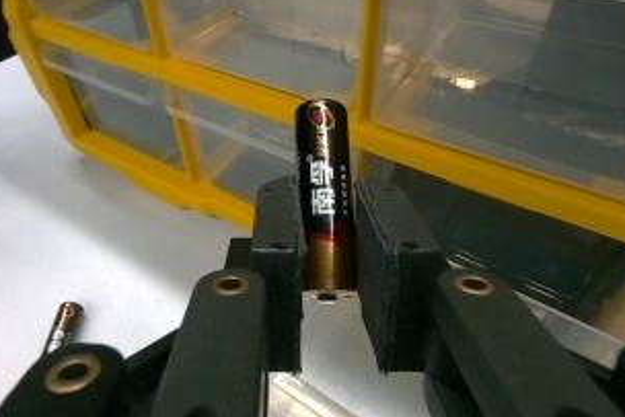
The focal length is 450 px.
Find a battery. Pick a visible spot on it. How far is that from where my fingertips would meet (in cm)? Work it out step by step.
Where the fingertips would meet: at (324, 212), depth ~ 11.2 cm
Battery: at (321, 114), depth ~ 9.6 cm
Ahead = object depth - fingertip depth = 9.6 - 11.2 = -1.6 cm
Right of the fingertips ~ -0.2 cm
Down from the fingertips ~ -2.2 cm
Straight-line distance = sqrt(ahead**2 + right**2 + down**2) = sqrt((-1.6)**2 + (-0.2)**2 + (-2.2)**2) = 2.7 cm
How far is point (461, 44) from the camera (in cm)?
15.2
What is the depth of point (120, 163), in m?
0.334
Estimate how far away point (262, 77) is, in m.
0.215
